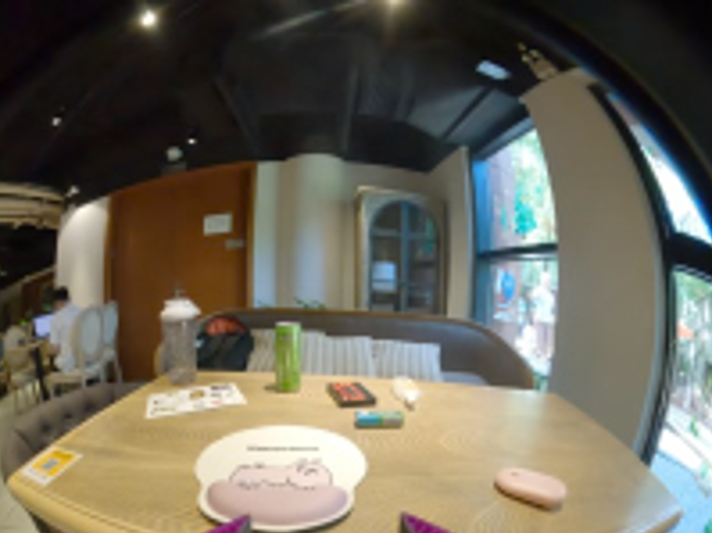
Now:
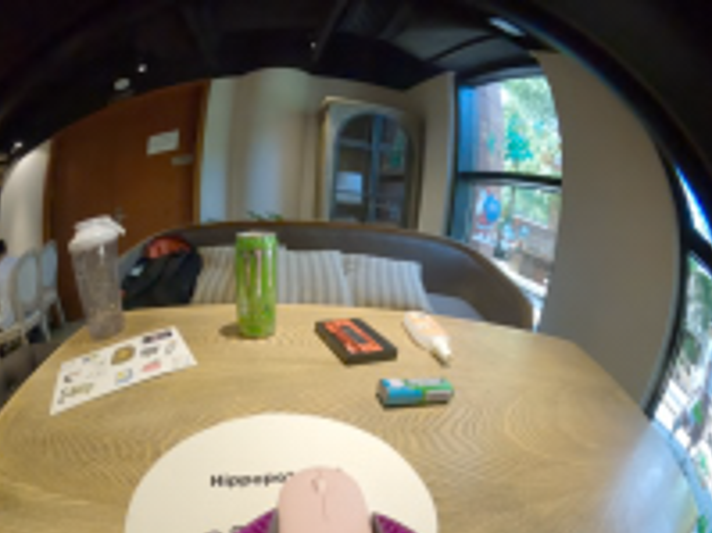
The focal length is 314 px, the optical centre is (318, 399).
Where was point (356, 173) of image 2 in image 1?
[389, 262]
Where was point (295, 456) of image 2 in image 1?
[295, 442]
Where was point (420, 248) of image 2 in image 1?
[439, 331]
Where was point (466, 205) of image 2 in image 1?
[487, 285]
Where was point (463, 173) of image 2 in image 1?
[482, 253]
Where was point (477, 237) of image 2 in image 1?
[498, 316]
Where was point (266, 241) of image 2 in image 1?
[293, 328]
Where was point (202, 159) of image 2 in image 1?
[253, 245]
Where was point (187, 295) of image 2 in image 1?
[242, 366]
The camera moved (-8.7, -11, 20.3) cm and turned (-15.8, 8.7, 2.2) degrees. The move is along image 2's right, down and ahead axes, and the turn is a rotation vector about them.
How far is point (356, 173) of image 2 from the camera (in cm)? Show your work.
Same point in image 1: (389, 262)
Lens distortion: too large to triangulate
Depth by eye ≈ 195.2 cm
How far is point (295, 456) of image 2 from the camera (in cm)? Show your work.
Same point in image 1: (295, 442)
Lens distortion: small
Corrected for the turn = (295, 442) rotated by (15.8, -8.7, -2.2) degrees = (246, 357)
Parallax in y = 357 - 456 = -99 px
Pixels from centre = 357 - 399 = -42 px
Depth = (focal length * move down - pixels from centre * move ahead) / parallax = (314 * (-11) - (-42) * 20.3) / (-99) = (-3454 - (-852.6)) / (-99) = -2601.4 / (-99) = 26.3 cm
